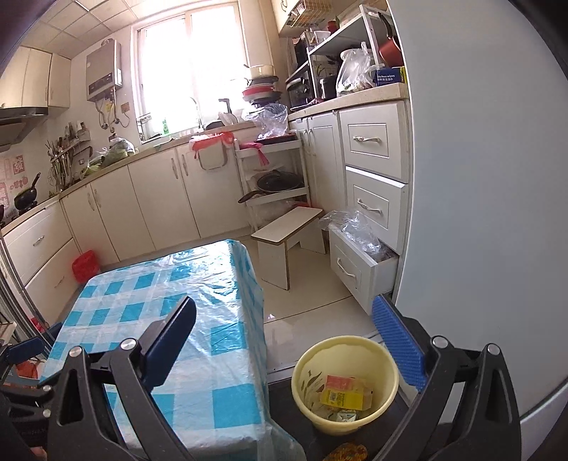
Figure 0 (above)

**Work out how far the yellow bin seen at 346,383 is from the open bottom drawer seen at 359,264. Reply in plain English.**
The distance is about 0.371 m.

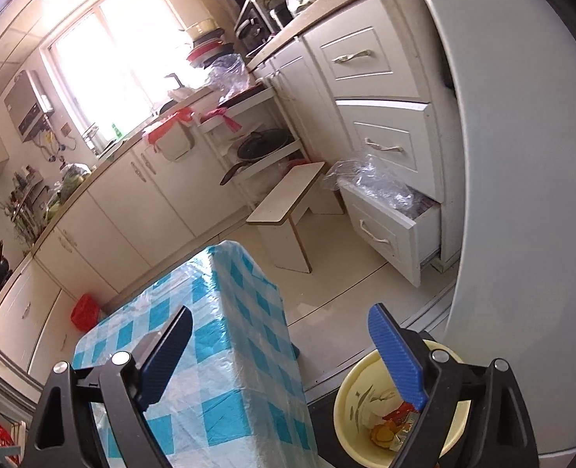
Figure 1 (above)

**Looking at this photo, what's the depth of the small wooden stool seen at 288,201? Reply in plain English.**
About 0.817 m from the camera.

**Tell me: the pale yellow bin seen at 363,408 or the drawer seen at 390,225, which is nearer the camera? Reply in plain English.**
I'd say the pale yellow bin.

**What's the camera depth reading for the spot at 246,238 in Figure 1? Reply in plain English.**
The camera is 1.257 m from the spot at 246,238 in Figure 1.

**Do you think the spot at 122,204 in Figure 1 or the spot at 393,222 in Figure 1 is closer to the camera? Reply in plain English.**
The spot at 393,222 in Figure 1, it seems.

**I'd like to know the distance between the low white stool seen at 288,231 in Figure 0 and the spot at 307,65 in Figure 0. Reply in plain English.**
It's about 1.078 m.

